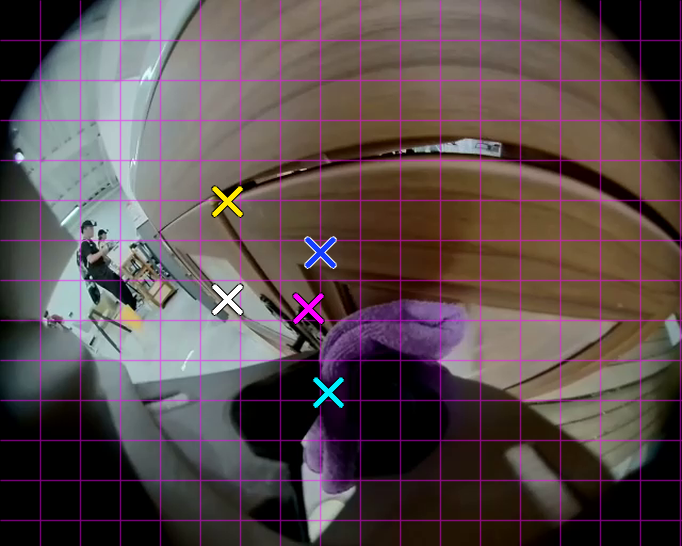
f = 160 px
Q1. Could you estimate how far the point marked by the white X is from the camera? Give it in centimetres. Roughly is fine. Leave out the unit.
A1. 28

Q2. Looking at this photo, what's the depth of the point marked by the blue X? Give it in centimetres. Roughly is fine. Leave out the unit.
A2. 7

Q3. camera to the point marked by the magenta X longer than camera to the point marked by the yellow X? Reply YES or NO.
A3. YES

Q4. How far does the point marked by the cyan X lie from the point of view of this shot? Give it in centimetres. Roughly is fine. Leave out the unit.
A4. 6

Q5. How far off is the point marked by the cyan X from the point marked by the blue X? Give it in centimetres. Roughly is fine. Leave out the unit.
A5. 6

